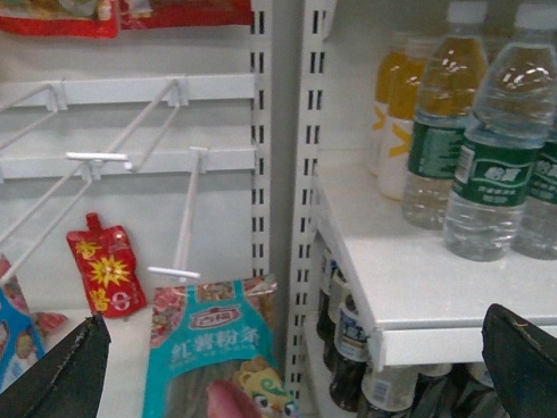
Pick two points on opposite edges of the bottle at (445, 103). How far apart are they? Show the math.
Physical size ≈ 22.0 cm
Edges: (411, 224), (474, 1)
Apparent size = √((474 − 411)² + (224 − 1)²) = 232 px
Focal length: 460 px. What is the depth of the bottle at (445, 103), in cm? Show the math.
Depth = focal length × physical size ÷ apparent size = 460 × 22.0 ÷ 232 = 43.6 cm
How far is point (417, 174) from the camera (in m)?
0.465
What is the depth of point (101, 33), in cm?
51.5
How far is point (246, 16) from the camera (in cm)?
49.8
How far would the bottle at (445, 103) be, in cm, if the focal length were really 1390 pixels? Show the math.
Depth = focal length × physical size ÷ apparent size = 1390 × 22.0 ÷ 232 = 131.8 cm
